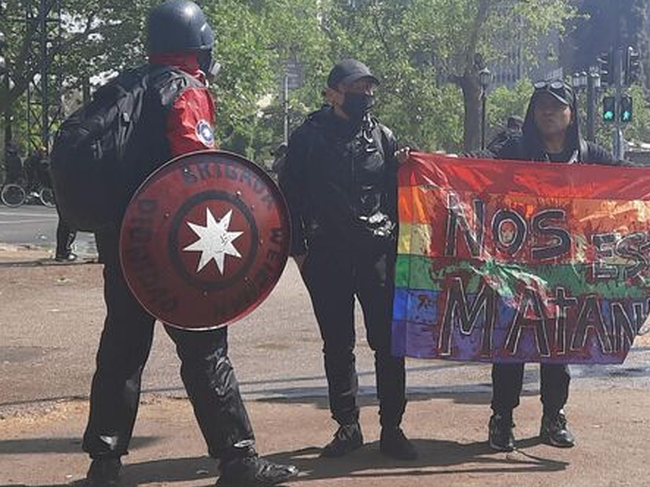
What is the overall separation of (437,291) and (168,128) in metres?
1.66

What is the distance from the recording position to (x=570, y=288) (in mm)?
5435

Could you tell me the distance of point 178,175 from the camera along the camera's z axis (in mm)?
4193

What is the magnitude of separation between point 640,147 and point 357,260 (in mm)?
67959

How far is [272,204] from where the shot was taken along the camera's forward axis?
4.40 metres

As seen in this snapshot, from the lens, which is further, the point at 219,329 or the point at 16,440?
the point at 16,440

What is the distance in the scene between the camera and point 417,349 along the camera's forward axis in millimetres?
5280

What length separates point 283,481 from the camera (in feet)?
15.2

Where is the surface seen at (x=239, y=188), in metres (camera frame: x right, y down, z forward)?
(-0.33, -0.21, 4.31)

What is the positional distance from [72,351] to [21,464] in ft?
10.6

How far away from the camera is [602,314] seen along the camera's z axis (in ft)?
18.0

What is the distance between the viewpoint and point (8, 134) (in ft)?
123

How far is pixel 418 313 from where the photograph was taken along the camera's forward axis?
5291 mm

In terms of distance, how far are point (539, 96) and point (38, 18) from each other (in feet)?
101

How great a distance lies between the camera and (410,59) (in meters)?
46.2

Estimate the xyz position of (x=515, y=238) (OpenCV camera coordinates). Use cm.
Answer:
(93, -2, 541)

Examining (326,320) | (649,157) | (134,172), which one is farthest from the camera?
(649,157)

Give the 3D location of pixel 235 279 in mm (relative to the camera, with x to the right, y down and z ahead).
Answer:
(-346, 139, 4315)

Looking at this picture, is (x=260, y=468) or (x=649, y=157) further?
(x=649, y=157)

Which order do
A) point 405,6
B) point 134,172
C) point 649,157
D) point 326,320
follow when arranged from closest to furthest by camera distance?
1. point 134,172
2. point 326,320
3. point 405,6
4. point 649,157

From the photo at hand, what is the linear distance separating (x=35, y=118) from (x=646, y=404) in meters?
33.5

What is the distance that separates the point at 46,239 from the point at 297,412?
14747mm
